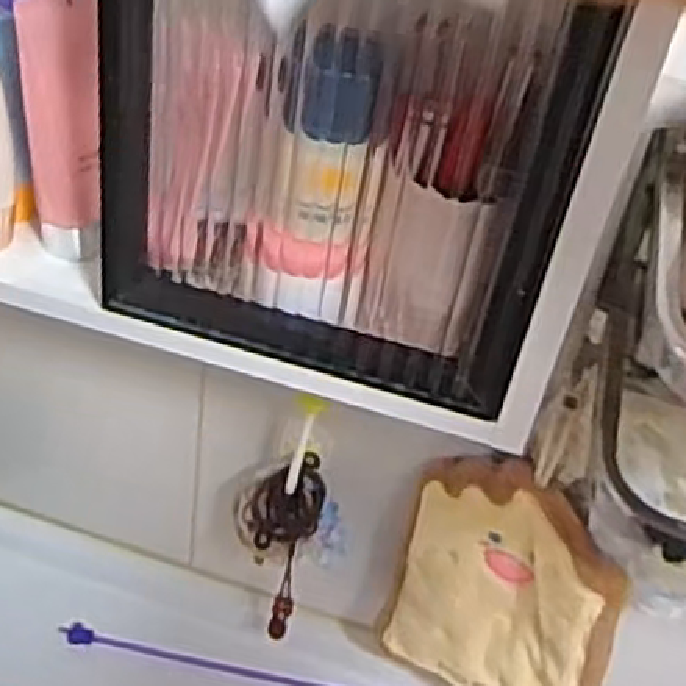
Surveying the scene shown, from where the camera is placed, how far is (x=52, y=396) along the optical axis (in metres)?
1.01

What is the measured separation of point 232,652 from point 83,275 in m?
0.38

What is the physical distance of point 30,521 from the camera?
84.3cm

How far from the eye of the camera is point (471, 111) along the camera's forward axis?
0.43 meters

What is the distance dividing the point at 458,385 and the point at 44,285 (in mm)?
223

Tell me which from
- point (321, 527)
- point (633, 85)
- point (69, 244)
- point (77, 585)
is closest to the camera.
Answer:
point (633, 85)

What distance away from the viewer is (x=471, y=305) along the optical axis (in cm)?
48.3

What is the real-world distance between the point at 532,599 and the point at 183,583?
0.28 metres

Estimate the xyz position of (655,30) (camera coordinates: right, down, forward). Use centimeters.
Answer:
(10.7, -10.9, 38.0)

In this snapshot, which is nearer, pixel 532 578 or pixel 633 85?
pixel 633 85

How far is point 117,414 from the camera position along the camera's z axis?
1.05 meters

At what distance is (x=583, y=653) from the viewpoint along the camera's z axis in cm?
67.6

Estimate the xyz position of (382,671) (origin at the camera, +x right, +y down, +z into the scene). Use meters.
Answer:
(0.026, 0.243, 0.839)

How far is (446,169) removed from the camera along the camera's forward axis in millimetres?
448

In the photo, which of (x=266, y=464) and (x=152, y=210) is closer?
(x=152, y=210)

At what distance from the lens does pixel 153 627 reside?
0.83 m

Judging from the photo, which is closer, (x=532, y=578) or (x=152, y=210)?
(x=152, y=210)

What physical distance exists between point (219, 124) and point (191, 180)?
0.03 m

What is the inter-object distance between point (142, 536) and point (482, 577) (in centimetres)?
47.8

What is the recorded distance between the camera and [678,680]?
0.92 meters

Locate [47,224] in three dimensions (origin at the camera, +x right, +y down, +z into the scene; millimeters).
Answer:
(-154, -62, 546)

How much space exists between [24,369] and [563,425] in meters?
0.55

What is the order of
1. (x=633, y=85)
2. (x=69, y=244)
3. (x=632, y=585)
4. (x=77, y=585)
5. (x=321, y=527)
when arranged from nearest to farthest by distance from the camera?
1. (x=633, y=85)
2. (x=69, y=244)
3. (x=632, y=585)
4. (x=321, y=527)
5. (x=77, y=585)
